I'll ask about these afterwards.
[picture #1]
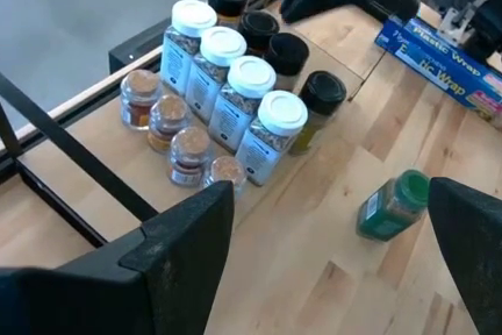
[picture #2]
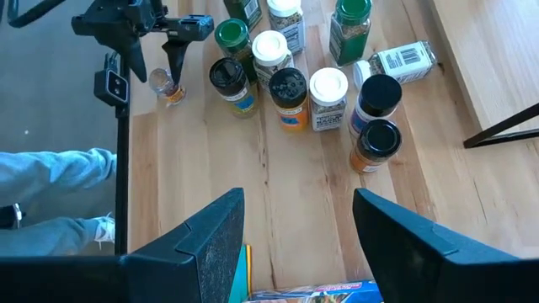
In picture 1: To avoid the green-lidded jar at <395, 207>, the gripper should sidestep left.
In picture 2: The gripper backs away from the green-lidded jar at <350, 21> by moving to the left.
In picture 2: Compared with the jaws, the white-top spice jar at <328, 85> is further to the right in the image.
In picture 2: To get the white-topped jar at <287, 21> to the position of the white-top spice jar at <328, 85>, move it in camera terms 5 centimeters to the right, 10 centimeters down and 6 centimeters back.
